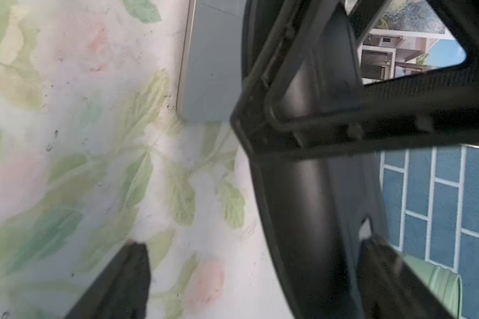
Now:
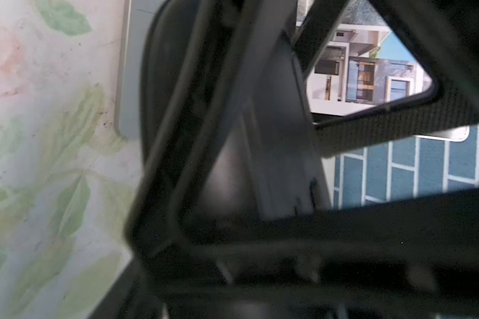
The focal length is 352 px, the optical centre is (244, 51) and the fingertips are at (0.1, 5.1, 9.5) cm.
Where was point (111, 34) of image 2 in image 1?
[177, 24]
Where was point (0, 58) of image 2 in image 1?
[89, 38]
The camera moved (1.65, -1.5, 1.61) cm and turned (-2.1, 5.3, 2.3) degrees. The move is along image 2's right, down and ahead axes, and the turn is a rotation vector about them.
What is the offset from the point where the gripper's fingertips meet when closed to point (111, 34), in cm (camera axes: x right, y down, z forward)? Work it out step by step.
Same point in image 1: (177, 24)
Lens distortion: small
With the camera's turn undone = (177, 24) rotated by (2.1, -5.3, -2.3) degrees = (141, 14)
Shift in x = 141 - 111 = 30 px
Pixels from centre = 141 - 244 = -103 px
Depth = (focal length × move right - pixels from centre × move ahead) / shift = (352 × 1.65 - (-103) × 1.61) / 30 = (580.8 - (-165.83)) / 30 = 746.63 / 30 = 24.9 cm
Right of the camera = (x - centre x) × depth / focal length = (111 - 244) × 24.9 / 352 = -9.4 cm
Down from the camera = (y - centre y) × depth / focal length = (34 - 51) × 24.9 / 352 = -1.2 cm
From the fingertips = (right, down, depth) - fingertips = (-9.4, -1.2, 24.9) - (0.1, 5.1, 9.5) = (-9.5, -6.3, 15.4) cm
Between the fingers? no
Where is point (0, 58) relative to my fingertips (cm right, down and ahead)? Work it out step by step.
Same point in image 1: (89, 38)
Lens distortion: small
With the camera's turn undone = (89, 38) rotated by (2.1, -5.3, -2.3) degrees = (47, 31)
Shift in x = 47 - 0 = 47 px
Pixels from centre = 47 - 244 = -197 px
Depth = (focal length × move right - pixels from centre × move ahead) / shift = (352 × 1.65 - (-197) × 1.61) / 47 = (580.8 - (-317.17)) / 47 = 897.97 / 47 = 19.1 cm
Right of the camera = (x - centre x) × depth / focal length = (0 - 244) × 19.1 / 352 = -13.2 cm
Down from the camera = (y - centre y) × depth / focal length = (58 - 51) × 19.1 / 352 = 0.4 cm
From the fingertips = (right, down, depth) - fingertips = (-13.2, 0.4, 19.1) - (0.1, 5.1, 9.5) = (-13.3, -4.7, 9.6) cm
Between the fingers? no
